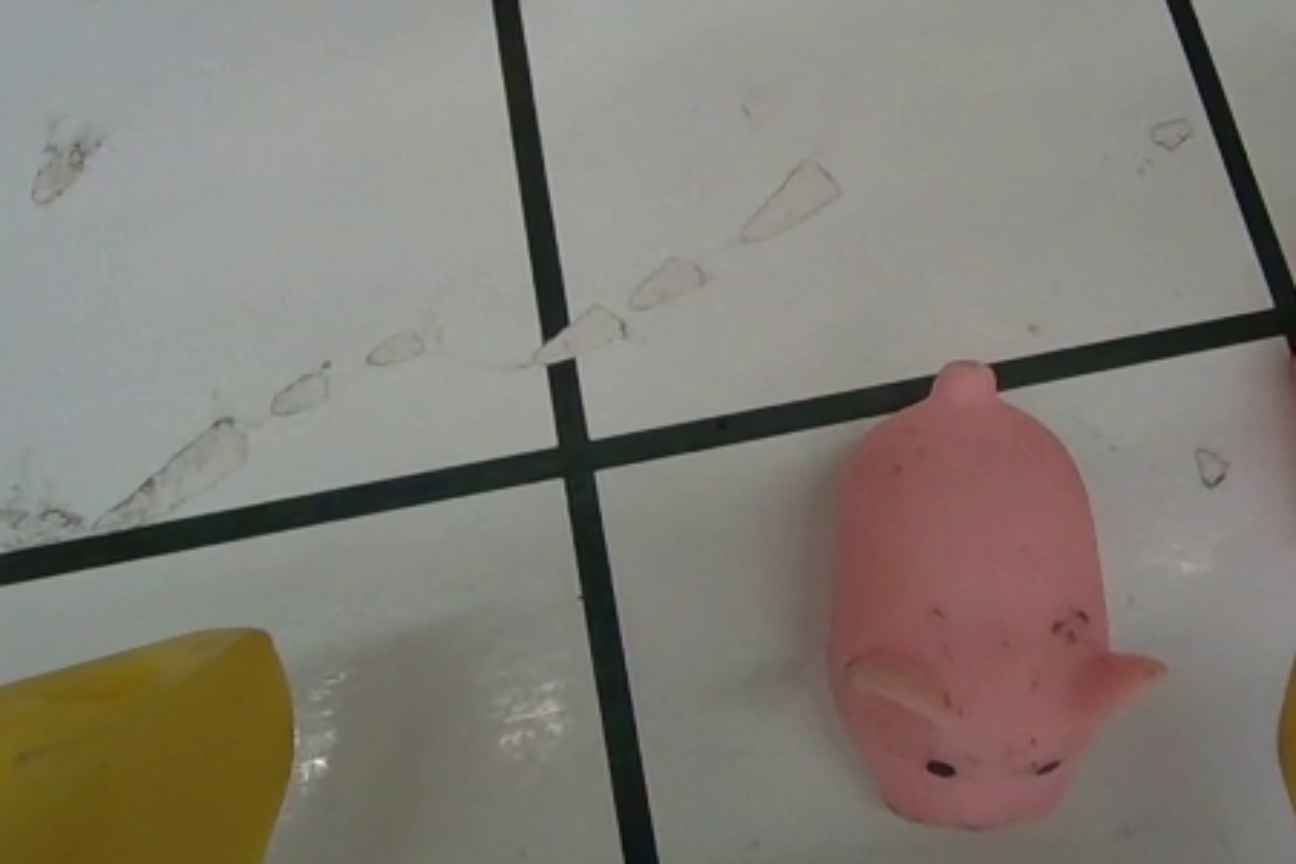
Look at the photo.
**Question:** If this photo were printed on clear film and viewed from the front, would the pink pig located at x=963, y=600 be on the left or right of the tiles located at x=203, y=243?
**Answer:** right

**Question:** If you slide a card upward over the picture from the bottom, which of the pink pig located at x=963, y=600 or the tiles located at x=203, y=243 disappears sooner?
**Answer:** the pink pig

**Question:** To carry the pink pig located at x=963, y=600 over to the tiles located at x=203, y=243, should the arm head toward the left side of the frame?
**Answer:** yes

